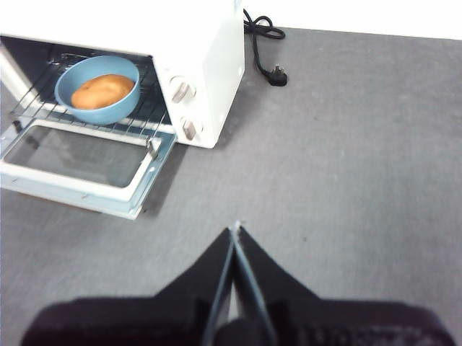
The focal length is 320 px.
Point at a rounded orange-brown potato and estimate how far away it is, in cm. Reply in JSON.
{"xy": [103, 90], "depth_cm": 46.4}
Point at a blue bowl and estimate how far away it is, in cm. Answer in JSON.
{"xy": [97, 66], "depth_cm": 50.1}
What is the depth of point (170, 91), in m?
0.448
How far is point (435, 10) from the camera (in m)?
0.677
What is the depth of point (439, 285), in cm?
43.1
